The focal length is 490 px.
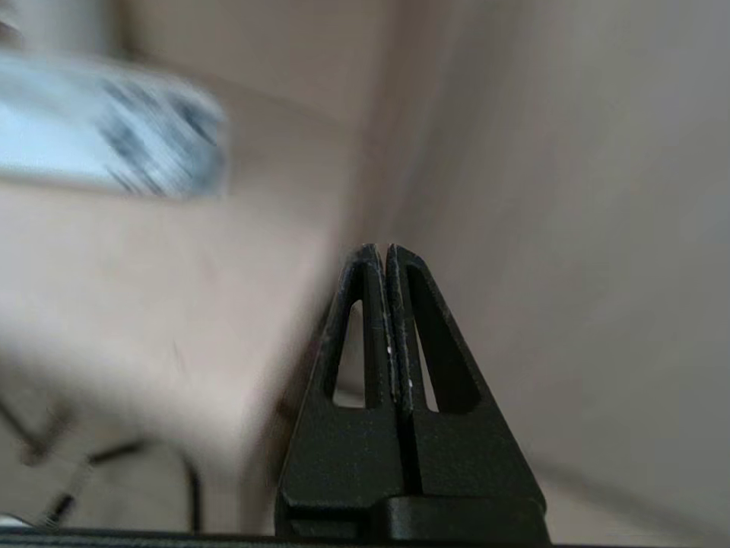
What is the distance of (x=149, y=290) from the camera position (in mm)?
358

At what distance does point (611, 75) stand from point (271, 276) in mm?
309

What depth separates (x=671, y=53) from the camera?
366mm

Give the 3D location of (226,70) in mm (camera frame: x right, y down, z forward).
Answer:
(-146, -215, 507)

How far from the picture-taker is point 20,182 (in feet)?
1.344

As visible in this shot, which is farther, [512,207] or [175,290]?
[512,207]

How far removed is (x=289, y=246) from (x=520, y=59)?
24.4 cm

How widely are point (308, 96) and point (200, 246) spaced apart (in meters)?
0.199

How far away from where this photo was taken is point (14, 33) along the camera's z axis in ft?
1.550

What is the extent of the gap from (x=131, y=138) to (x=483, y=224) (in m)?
0.345

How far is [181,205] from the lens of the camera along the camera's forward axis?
0.422 meters

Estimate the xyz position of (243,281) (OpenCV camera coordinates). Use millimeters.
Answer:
(-95, 5, 377)

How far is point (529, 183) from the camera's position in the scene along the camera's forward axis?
1.546 feet

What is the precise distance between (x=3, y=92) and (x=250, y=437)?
311mm

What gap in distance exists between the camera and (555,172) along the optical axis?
0.454 meters

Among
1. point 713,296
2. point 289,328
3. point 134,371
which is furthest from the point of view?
point 713,296

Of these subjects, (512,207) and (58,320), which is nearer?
(58,320)

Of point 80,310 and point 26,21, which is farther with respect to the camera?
point 26,21

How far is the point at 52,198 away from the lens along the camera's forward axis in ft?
1.323

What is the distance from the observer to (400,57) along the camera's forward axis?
1.376 feet

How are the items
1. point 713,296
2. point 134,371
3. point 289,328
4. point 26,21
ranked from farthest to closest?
point 713,296
point 26,21
point 289,328
point 134,371

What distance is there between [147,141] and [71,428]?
0.843 meters

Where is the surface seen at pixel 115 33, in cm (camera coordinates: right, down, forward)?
(-25.2, -24.3, 47.9)
